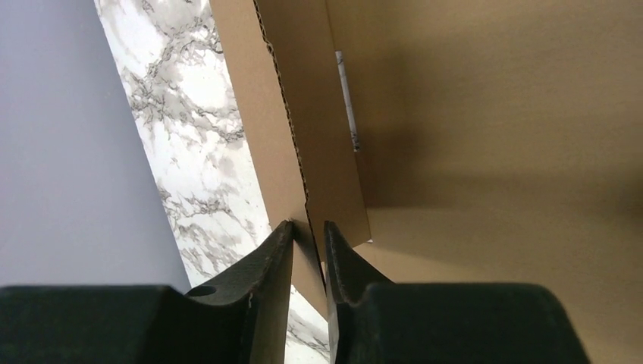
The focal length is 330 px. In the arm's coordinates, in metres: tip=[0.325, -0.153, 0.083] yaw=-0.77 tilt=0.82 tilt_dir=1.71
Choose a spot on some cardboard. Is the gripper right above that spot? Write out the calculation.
Cardboard: at (494, 168)
Where the gripper would land: (308, 227)
Offset right in the picture ≈ 0.058 m
Offset up in the picture ≈ 0.022 m
Picture right, in the arm's axes = (cos(yaw), sin(yaw)) = (cos(-0.77), sin(-0.77)) = (0.718, -0.696)
Picture up, in the arm's axes = (-sin(yaw), cos(yaw)) = (0.696, 0.718)
Move = offset right * picture right + offset up * picture up = 0.058 * (0.718, -0.696) + 0.022 * (0.696, 0.718) = (0.057, -0.025) m
Target = tip + move = (0.325, -0.153) + (0.057, -0.025) = (0.382, -0.178) m
Distance to move = sqrt(0.057^2 + (-0.025)^2) = 0.062 m
Lined up (within 0.02 m)? 0.062 >= 0.02, so no
